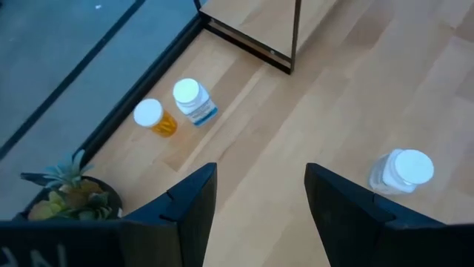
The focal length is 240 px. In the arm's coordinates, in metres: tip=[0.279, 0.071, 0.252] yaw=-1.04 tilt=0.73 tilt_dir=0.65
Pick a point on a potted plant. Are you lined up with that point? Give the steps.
Potted plant: pixel (76, 197)
Where the gripper would land, going straight down: (266, 214)
Offset right in the image ≈ -0.240 m
Offset up in the image ≈ 0.016 m
Image right, in the arm's axes = (cos(yaw), sin(yaw)) = (cos(-1.04), sin(-1.04)) = (0.506, -0.862)
Image up, in the arm's axes = (-sin(yaw), cos(yaw)) = (0.862, 0.506)
Move = offset right * image right + offset up * image up = -0.240 * (0.506, -0.862) + 0.016 * (0.862, 0.506) = (-0.108, 0.215) m
Goal = tip + move = (0.279, 0.071) + (-0.108, 0.215) = (0.171, 0.286) m
Length of the move = sqrt((-0.108)^2 + 0.215^2) = 0.241 m
Lined up (within 0.02 m)? 0.241 >= 0.02, so no
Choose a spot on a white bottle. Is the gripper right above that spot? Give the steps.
White bottle: pixel (195, 104)
Where the gripper would land, going straight down: (266, 214)
Offset right in the image ≈ -0.096 m
Offset up in the image ≈ 0.148 m
Image right, in the arm's axes = (cos(yaw), sin(yaw)) = (cos(-1.04), sin(-1.04)) = (0.506, -0.862)
Image up, in the arm's axes = (-sin(yaw), cos(yaw)) = (0.862, 0.506)
Move = offset right * image right + offset up * image up = -0.096 * (0.506, -0.862) + 0.148 * (0.862, 0.506) = (0.079, 0.158) m
Goal = tip + move = (0.279, 0.071) + (0.079, 0.158) = (0.358, 0.229) m
Length of the move = sqrt(0.079^2 + 0.158^2) = 0.177 m
Lined up (within 0.02 m)? 0.177 >= 0.02, so no
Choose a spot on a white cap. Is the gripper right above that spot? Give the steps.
White cap: pixel (149, 108)
Where the gripper would land, going straight down: (266, 214)
Offset right in the image ≈ -0.169 m
Offset up in the image ≈ 0.148 m
Image right, in the arm's axes = (cos(yaw), sin(yaw)) = (cos(-1.04), sin(-1.04)) = (0.506, -0.862)
Image up, in the arm's axes = (-sin(yaw), cos(yaw)) = (0.862, 0.506)
Move = offset right * image right + offset up * image up = -0.169 * (0.506, -0.862) + 0.148 * (0.862, 0.506) = (0.042, 0.221) m
Goal = tip + move = (0.279, 0.071) + (0.042, 0.221) = (0.321, 0.292) m
Length of the move = sqrt(0.042^2 + 0.221^2) = 0.225 m
Lined up (within 0.02 m)? 0.225 >= 0.02, so no
